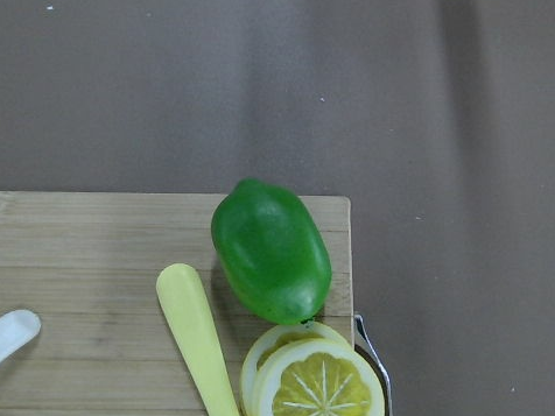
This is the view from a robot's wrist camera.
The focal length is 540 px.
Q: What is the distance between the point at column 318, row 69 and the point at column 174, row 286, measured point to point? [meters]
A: Estimated: 0.161 meters.
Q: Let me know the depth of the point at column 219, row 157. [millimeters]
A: The point at column 219, row 157 sits about 316 millimeters away.
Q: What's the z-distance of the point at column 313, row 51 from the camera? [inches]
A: It's roughly 13.3 inches from the lens.
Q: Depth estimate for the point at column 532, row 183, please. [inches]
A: Roughly 12.2 inches from the viewpoint.
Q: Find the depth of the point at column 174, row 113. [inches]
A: Looks like 12.8 inches.
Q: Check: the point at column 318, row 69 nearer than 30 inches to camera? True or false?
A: true
